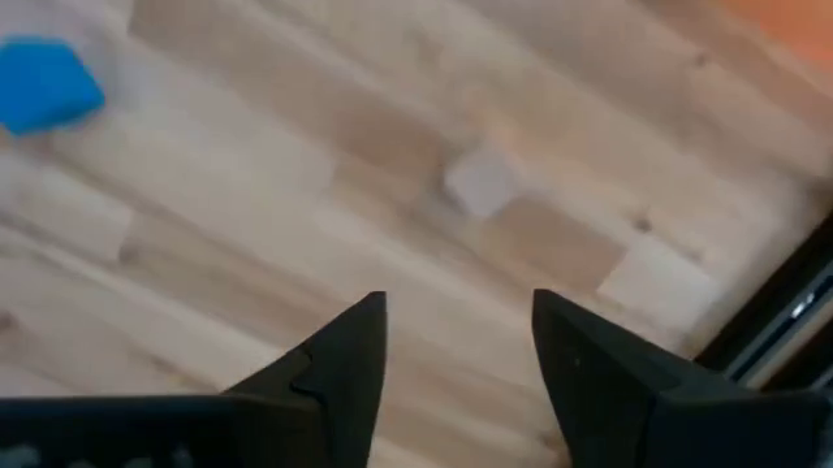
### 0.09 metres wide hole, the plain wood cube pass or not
Yes

